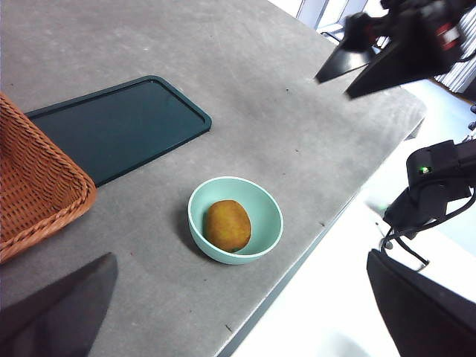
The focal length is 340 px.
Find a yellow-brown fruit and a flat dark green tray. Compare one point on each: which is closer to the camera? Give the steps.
Yellow-brown fruit: at (227, 225), depth ~ 41.0 cm
Flat dark green tray: at (119, 126), depth ~ 52.9 cm
Depths: 41.0 < 52.9
Closer: yellow-brown fruit
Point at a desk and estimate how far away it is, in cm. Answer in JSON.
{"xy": [297, 111], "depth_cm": 71.4}
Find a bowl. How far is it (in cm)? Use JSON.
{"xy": [264, 212], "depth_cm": 45.2}
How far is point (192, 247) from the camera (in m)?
0.430
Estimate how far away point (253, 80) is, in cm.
74.6
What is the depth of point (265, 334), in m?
0.386
